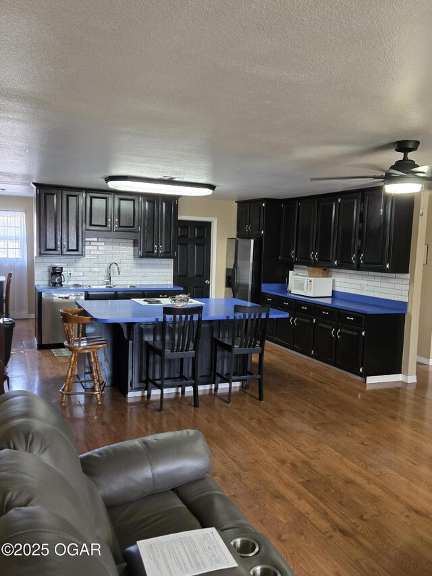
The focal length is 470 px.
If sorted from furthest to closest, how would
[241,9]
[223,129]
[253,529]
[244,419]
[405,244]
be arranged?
[405,244], [244,419], [223,129], [253,529], [241,9]

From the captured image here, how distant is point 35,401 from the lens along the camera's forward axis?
1864mm

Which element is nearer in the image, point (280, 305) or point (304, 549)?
point (304, 549)

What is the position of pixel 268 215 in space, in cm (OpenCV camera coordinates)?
(86, -118, 762)

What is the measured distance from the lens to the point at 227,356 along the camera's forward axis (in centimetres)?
529

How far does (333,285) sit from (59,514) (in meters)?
6.26

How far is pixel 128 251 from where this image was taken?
25.3 ft

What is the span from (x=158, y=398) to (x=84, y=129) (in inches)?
110

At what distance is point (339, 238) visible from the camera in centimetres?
644

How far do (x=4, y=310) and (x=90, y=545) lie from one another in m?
6.81

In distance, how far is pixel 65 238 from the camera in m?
6.95

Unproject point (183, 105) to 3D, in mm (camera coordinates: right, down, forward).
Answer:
(-188, -1049, 2693)

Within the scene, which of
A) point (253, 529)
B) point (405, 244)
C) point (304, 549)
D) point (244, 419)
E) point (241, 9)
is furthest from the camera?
point (405, 244)

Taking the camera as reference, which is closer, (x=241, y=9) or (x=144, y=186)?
(x=241, y=9)

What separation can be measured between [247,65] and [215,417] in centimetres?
319

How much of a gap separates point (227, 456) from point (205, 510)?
160 cm

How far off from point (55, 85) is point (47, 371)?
160 inches

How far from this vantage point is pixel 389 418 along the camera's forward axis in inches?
177

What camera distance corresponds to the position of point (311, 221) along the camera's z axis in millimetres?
6980

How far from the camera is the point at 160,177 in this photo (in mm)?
5586

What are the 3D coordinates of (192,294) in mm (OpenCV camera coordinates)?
(-422, 122, 8477)

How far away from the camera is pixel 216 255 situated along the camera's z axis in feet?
27.7

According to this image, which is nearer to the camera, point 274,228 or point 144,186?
point 144,186
